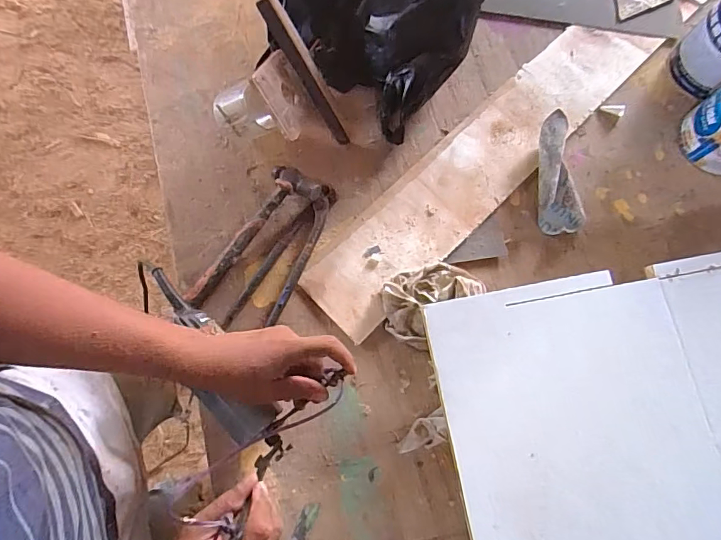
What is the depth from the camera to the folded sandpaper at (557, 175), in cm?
63.7
